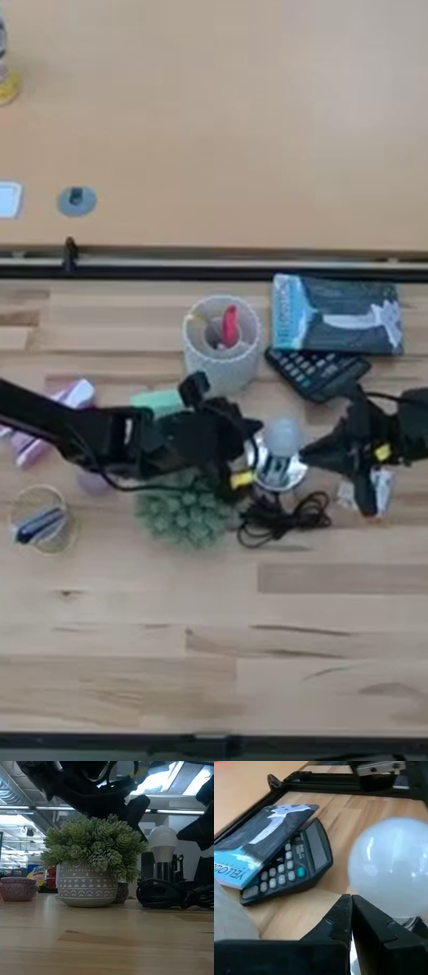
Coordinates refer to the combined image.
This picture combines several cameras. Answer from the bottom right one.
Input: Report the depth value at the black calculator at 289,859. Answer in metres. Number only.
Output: 0.283
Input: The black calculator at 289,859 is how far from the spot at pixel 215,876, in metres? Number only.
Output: 0.107
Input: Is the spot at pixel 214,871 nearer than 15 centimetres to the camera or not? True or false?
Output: false
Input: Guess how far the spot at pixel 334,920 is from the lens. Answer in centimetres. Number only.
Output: 7.2
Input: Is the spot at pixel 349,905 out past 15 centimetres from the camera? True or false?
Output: false
